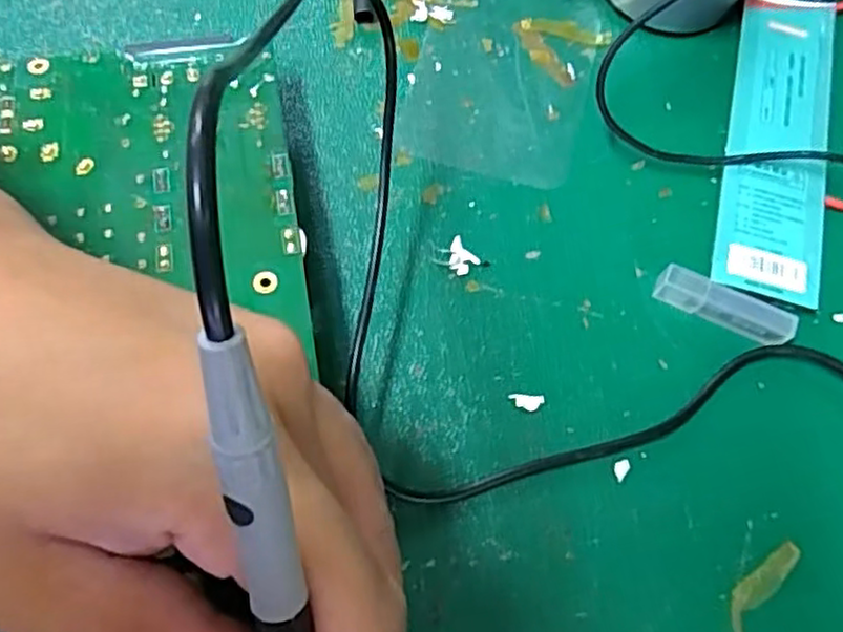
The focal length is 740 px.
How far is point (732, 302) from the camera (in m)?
0.26
